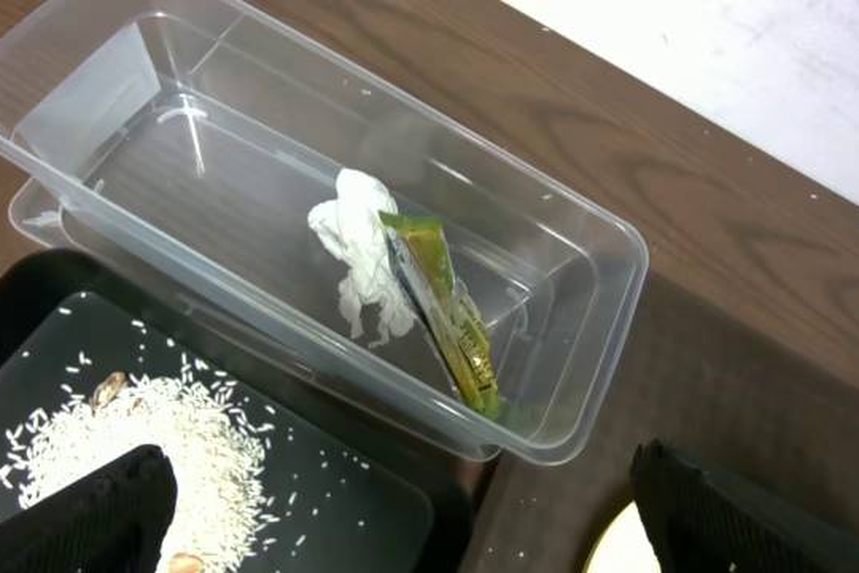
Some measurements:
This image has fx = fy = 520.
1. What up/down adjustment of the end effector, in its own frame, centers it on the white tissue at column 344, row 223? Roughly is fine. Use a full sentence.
The gripper's vertical error to the white tissue at column 344, row 223, expressed in its own frame, is 0.03 m down.
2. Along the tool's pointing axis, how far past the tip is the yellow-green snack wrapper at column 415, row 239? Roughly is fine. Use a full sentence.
The gripper's remaining advance to be level with the yellow-green snack wrapper at column 415, row 239 is 0.22 m.
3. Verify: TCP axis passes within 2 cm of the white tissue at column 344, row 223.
no
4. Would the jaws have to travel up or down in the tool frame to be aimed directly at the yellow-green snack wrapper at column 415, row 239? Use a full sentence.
For pointing at the yellow-green snack wrapper at column 415, row 239, the required vertical shift in the tool frame is down.
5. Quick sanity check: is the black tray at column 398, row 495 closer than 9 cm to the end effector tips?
no
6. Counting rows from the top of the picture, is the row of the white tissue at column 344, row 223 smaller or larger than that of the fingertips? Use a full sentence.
The row number is smaller for the white tissue at column 344, row 223.
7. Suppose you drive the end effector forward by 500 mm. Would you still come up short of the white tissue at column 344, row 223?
no
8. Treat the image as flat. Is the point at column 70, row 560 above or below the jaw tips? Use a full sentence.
The point at column 70, row 560 appears below the jaw tips in the image.
